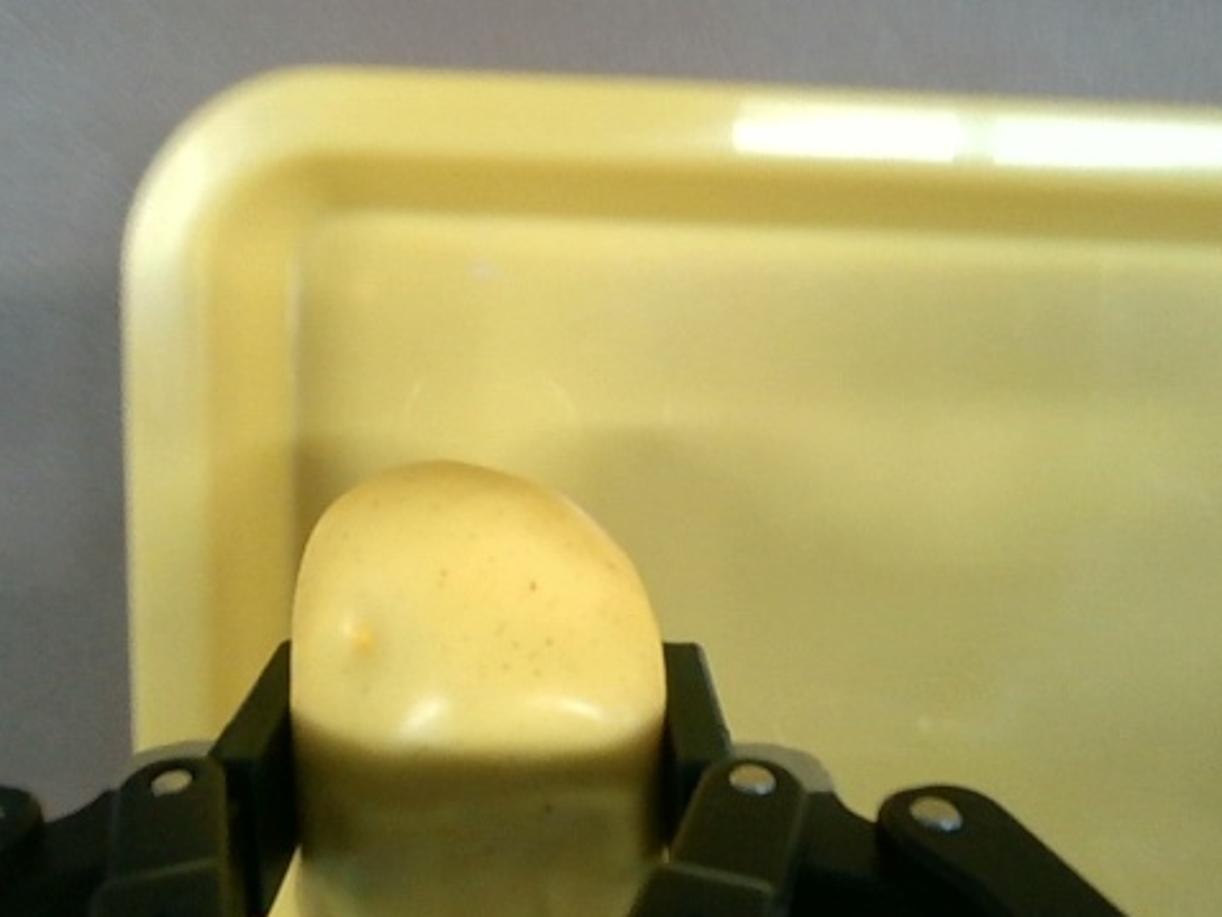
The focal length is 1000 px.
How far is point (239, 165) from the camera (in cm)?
18.3
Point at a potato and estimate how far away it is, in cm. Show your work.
Pixel: (470, 631)
Endpoints: (290, 713), (664, 713)
Apparent size = 664 - 290 = 374 px
Real size ≈ 5.2 cm
Depth = focal length * real size / apparent size = 1000 * 5.2 / 374 = 13.9 cm
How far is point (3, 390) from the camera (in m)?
0.206
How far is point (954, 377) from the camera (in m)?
0.212
